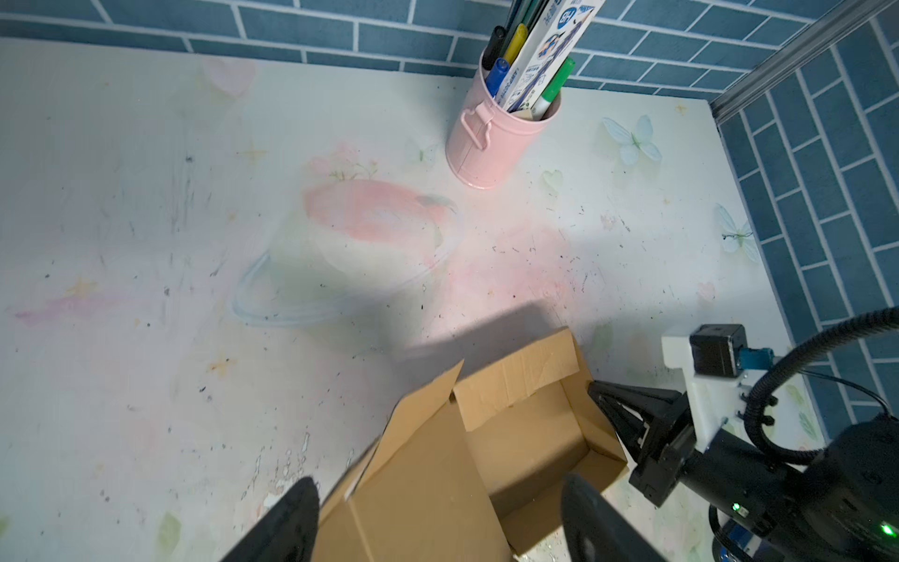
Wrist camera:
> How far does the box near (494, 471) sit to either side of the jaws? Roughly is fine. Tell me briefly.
My estimate is 7cm right.
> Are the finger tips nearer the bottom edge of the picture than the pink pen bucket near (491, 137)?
Yes.
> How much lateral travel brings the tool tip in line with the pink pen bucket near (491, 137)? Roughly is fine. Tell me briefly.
Looks like 6cm right.
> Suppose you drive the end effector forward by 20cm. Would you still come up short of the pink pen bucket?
Yes
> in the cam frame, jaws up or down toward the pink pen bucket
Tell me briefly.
Go up to aim at the pink pen bucket.
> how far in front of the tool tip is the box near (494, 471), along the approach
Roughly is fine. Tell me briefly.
18cm more.
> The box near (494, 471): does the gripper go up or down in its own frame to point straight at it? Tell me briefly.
You'd move down.
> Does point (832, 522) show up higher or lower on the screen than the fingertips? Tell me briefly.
In the image, point (832, 522) appears lower than the fingertips.
